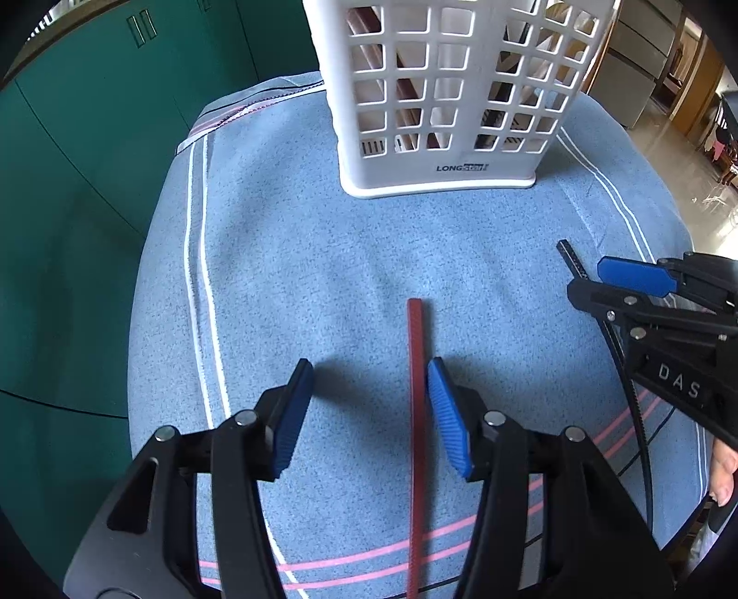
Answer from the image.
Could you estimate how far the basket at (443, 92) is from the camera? approx. 10.0 centimetres
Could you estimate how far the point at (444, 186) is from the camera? approx. 16.3 centimetres
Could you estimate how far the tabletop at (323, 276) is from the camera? approx. 14.6 centimetres
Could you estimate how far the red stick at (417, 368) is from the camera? approx. 12.7 centimetres
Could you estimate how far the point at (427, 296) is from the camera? approx. 14.1 centimetres
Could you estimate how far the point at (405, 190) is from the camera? approx. 16.3 centimetres
